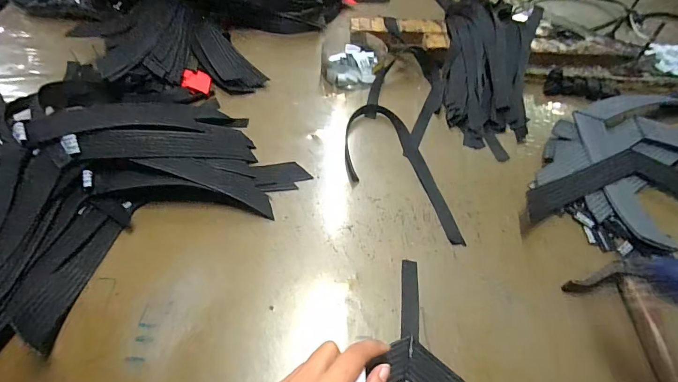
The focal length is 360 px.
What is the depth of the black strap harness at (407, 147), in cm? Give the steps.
Endpoints: (431, 71), (455, 245)
Physical span ~ 23.3 cm
Span in pixels = sqrt((455 - 431)**2 + (245 - 71)**2) = 176 px
Distance = focal length * physical span / span in pixels = 360 * 23.3 / 176 = 47.7 cm
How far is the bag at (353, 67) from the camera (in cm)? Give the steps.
Endpoints: (321, 63), (378, 63)
Physical span ~ 8.8 cm
Span in pixels = 378 - 321 = 57 px
Distance = focal length * physical span / span in pixels = 360 * 8.8 / 57 = 55.6 cm
